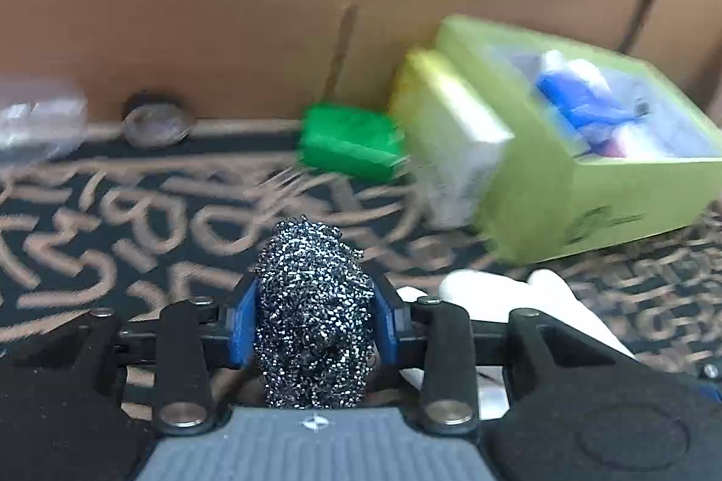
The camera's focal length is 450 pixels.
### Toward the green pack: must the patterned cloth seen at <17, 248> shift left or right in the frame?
right

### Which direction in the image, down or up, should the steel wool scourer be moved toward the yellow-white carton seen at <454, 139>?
up

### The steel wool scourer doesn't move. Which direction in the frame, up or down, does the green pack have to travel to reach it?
down

